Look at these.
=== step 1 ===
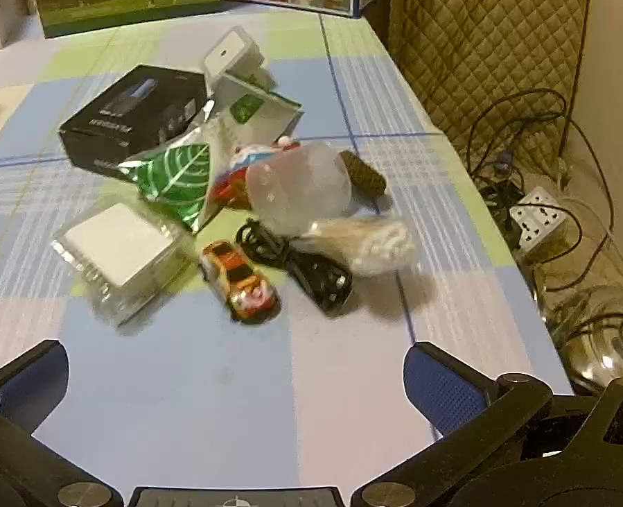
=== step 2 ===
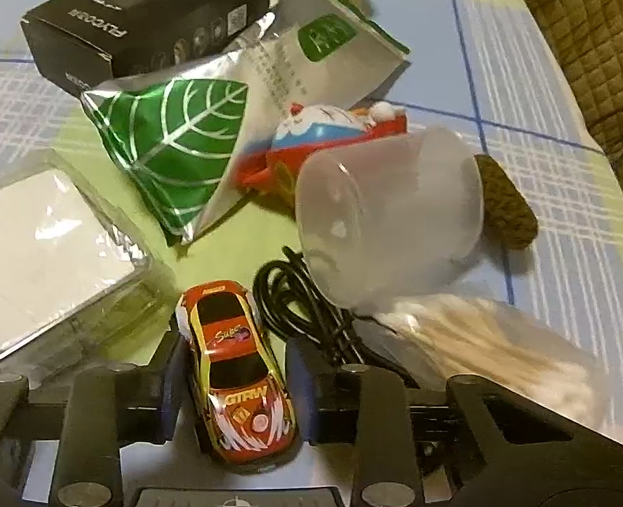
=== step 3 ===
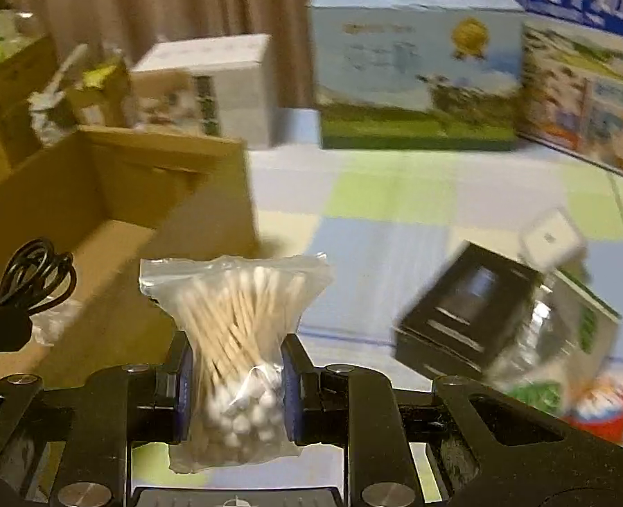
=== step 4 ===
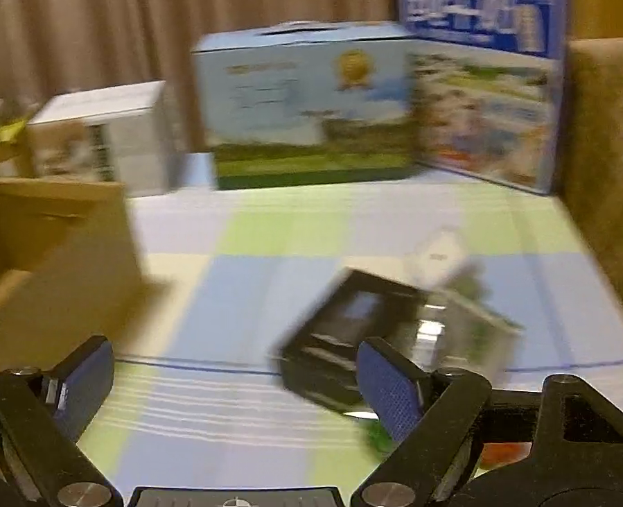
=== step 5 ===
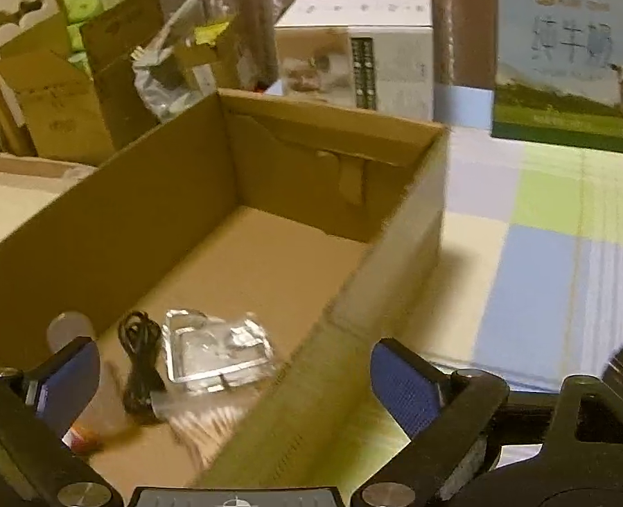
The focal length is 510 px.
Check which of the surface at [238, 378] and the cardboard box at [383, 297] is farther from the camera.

the surface at [238, 378]

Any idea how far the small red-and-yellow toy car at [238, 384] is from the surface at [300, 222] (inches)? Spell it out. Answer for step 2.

two inches

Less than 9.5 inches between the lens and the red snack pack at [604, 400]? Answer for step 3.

no

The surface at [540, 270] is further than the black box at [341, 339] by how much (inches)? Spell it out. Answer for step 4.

five inches

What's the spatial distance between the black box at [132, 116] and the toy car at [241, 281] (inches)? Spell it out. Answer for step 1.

eight inches

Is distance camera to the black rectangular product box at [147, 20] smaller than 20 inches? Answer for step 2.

yes

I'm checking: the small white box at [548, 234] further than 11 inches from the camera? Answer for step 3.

yes

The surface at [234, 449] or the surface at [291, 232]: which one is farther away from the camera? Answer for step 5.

the surface at [291, 232]

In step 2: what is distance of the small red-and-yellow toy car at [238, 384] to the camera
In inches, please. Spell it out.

six inches

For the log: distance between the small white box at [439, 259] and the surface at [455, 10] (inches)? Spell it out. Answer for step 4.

thirteen inches

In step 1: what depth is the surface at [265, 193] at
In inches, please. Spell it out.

thirteen inches

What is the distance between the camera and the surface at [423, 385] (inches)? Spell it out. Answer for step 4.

four inches

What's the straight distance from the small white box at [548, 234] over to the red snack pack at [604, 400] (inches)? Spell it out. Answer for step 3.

eight inches

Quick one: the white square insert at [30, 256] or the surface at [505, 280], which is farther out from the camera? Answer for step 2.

the surface at [505, 280]

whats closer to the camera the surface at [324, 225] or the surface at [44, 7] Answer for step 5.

the surface at [324, 225]

